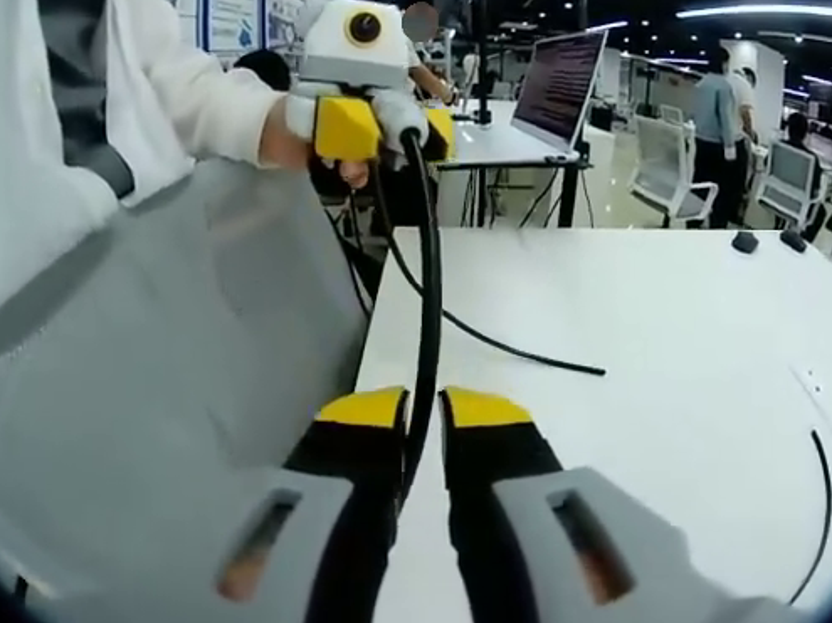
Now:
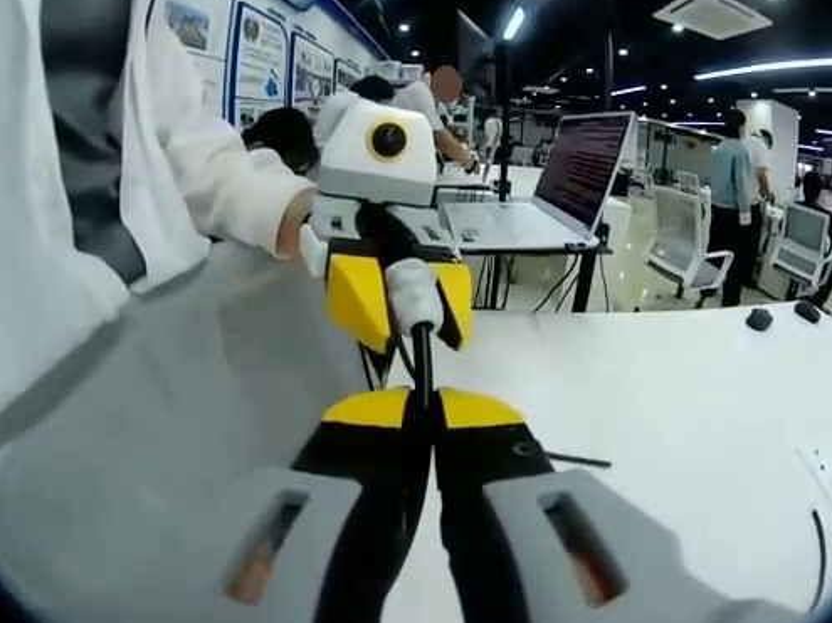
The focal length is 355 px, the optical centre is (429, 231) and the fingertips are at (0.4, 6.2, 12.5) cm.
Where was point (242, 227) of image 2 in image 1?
[226, 142]
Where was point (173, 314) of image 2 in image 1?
[162, 226]
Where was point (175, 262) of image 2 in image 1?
[162, 176]
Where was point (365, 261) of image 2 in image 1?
[354, 101]
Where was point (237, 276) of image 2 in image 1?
[223, 189]
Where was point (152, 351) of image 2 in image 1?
[141, 263]
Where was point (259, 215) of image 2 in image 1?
[242, 128]
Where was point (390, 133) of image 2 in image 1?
[366, 21]
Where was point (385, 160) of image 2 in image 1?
[363, 46]
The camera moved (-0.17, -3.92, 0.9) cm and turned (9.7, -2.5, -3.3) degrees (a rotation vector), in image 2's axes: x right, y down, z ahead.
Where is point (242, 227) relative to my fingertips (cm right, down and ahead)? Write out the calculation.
Match in image 1: (226, 142)
Lens distortion: too large to triangulate
Depth ≈ 28.2 cm
Right of the camera ≈ -16.4 cm
Down from the camera ≈ -0.4 cm
From the fingertips = (right, down, depth) - fingertips = (-16.4, -0.4, 28.2) - (0.4, 6.2, 12.5) = (-16.8, -6.6, 15.7) cm
Between the fingers? no
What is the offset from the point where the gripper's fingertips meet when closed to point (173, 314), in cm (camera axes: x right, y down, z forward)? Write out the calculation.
Match in image 1: (162, 226)
Lens distortion: too large to triangulate
Depth ≈ 20.3 cm
Right of the camera ≈ -18.5 cm
Down from the camera ≈ 6.0 cm
From the fingertips = (right, down, depth) - fingertips = (-18.5, 6.0, 20.3) - (0.4, 6.2, 12.5) = (-18.9, -0.2, 7.8) cm
Between the fingers? no
